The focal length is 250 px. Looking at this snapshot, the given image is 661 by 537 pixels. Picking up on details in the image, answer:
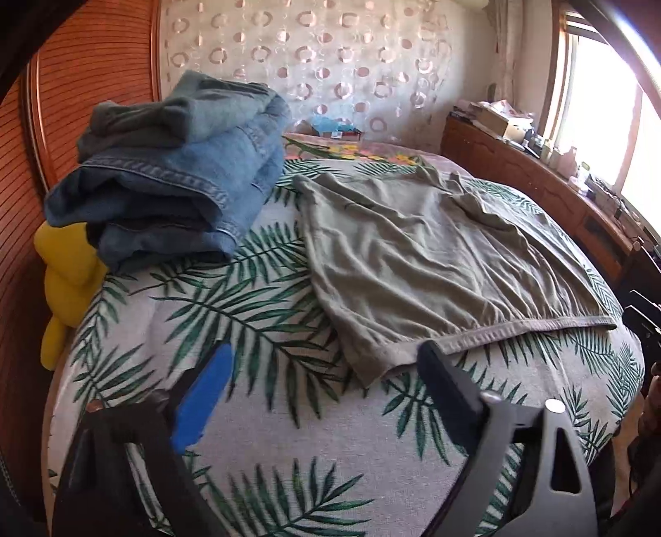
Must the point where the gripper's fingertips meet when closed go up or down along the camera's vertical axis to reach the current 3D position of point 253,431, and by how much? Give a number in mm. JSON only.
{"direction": "down", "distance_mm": 42}

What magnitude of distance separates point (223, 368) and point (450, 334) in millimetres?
133

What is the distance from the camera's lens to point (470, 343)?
0.142 meters

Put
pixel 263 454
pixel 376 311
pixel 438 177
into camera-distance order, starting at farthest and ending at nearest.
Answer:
pixel 438 177 > pixel 376 311 > pixel 263 454

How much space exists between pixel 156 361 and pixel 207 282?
0.234 feet

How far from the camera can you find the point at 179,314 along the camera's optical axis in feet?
0.501

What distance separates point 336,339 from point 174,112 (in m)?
0.177

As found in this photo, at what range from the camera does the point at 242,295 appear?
0.558 ft

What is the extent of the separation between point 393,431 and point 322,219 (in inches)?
7.35

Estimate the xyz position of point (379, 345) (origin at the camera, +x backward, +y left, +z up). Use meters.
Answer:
(-0.125, -0.028, -0.034)

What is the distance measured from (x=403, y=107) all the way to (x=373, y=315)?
6.965 ft

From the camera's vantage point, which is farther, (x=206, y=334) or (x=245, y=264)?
(x=245, y=264)

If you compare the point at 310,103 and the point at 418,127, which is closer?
the point at 310,103

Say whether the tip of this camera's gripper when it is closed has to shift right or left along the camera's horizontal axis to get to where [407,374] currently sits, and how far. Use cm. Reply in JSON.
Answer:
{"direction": "right", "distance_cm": 4.9}

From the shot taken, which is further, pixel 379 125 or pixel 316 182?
pixel 379 125

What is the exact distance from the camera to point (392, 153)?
123.8 cm

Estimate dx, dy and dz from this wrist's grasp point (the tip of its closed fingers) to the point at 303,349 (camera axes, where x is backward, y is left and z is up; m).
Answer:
(-0.014, 0.012, -0.007)

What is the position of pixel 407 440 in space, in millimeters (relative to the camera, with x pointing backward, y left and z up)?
(-108, -43, -84)

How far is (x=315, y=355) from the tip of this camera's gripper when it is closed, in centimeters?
1.7

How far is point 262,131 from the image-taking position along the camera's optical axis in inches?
7.97

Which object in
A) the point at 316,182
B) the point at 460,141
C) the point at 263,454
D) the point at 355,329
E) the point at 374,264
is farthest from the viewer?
the point at 460,141

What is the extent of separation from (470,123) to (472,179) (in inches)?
68.96

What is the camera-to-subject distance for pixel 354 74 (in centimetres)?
146.5

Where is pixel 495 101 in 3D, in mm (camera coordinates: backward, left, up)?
(-1368, -1412, 1460)

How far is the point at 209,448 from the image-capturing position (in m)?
0.096

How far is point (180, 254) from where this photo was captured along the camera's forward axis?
0.192 meters

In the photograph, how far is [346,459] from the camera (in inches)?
3.97
